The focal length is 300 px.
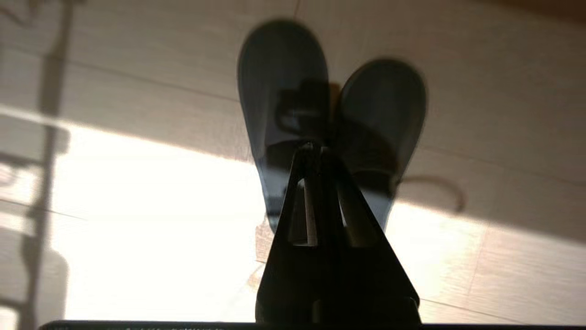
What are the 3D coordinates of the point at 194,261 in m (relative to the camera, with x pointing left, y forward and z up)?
(0.131, 0.386, -0.126)

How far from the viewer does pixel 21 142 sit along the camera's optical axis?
0.375 m

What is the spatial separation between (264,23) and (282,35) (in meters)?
0.031

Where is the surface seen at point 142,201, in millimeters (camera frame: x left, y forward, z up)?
(196, 380, -46)

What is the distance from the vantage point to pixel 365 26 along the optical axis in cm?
36.4

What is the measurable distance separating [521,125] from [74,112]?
0.569 meters

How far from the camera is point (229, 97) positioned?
371mm

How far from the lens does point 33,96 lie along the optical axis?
1.216 ft

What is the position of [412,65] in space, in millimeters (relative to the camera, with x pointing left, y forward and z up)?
(-147, 367, 124)

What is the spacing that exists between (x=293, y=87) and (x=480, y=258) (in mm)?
328

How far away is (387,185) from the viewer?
369 millimetres

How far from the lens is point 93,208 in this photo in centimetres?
38.1

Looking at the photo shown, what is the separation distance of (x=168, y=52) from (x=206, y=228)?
228 mm

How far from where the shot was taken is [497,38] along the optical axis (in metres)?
0.365

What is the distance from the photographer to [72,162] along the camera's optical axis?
14.83 inches

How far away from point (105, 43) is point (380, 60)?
0.342 meters

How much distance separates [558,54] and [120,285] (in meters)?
0.637

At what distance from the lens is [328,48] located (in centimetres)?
36.6
